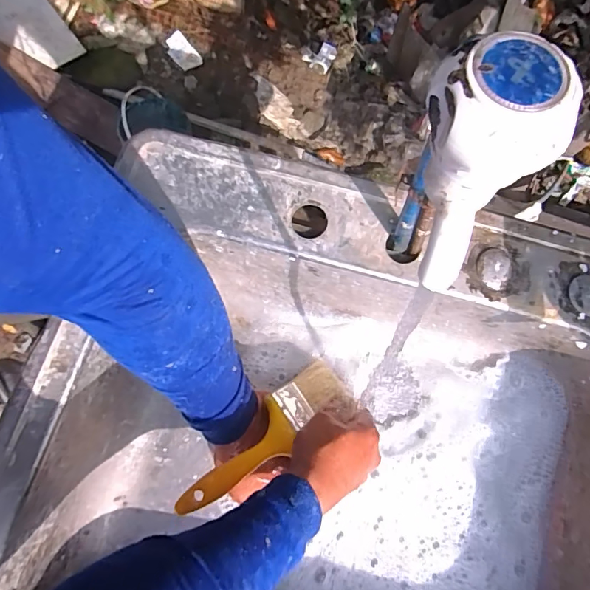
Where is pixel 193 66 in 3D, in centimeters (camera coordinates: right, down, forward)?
(-31.6, -72.4, 139.8)

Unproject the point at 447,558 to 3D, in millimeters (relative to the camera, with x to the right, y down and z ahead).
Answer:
(173, 293, 501)

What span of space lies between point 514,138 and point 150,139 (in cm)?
43.1

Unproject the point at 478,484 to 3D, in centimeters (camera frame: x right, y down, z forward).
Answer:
(21.7, 22.0, 51.5)

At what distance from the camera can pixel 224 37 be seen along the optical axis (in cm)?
143.0

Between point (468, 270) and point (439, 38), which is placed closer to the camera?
point (468, 270)

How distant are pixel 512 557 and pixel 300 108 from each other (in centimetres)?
145.3

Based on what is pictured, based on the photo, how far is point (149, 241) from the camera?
31.1 cm

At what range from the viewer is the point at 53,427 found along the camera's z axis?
430 mm

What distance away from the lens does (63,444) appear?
1.459 feet

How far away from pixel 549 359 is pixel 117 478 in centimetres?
51.3

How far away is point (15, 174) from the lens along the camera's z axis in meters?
0.223

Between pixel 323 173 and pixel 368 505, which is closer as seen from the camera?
pixel 323 173

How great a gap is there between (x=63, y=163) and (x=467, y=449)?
1.638ft

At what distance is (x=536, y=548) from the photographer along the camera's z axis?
19.34 inches

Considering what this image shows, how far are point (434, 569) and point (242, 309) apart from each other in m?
0.368

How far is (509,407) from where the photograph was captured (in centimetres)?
52.5

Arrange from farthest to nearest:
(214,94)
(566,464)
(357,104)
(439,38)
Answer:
1. (439,38)
2. (357,104)
3. (214,94)
4. (566,464)

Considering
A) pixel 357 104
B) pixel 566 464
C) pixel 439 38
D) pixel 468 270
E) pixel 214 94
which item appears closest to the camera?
pixel 468 270

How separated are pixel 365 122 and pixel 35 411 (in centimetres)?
150.5

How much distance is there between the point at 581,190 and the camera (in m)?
1.669

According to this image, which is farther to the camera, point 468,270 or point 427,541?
point 427,541

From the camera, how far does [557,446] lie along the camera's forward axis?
20.03 inches
